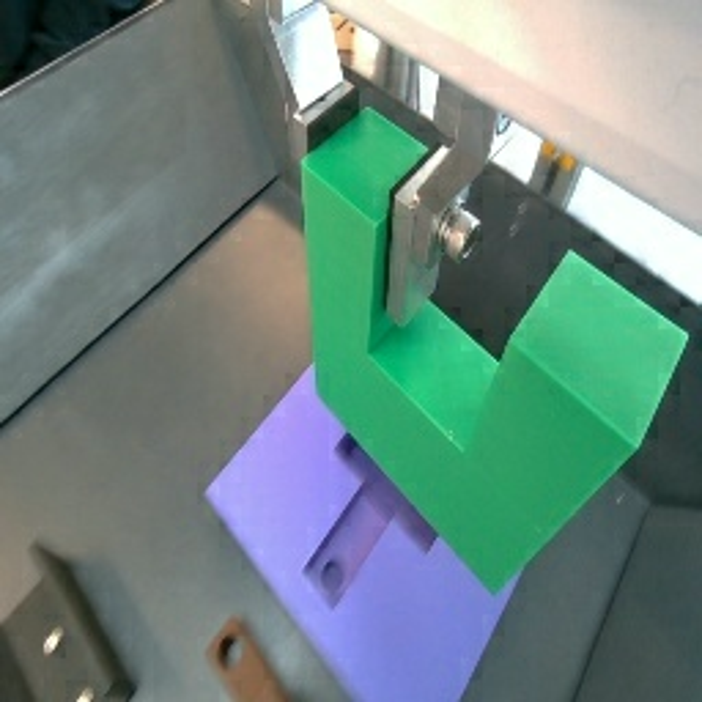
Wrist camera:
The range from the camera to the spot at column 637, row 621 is 0.35 meters.
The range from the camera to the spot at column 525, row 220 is 0.39 meters.
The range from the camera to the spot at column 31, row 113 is 0.46 meters.
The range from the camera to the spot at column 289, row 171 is 0.59 meters.
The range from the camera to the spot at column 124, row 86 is 0.51 meters.
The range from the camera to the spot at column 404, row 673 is 0.31 meters.
